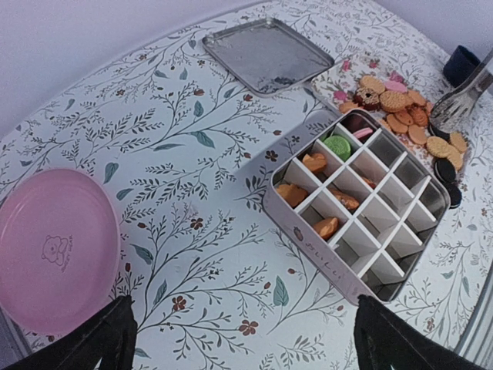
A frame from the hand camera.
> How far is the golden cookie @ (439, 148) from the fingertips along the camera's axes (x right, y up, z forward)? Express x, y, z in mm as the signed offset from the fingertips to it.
[325, 107, 259]
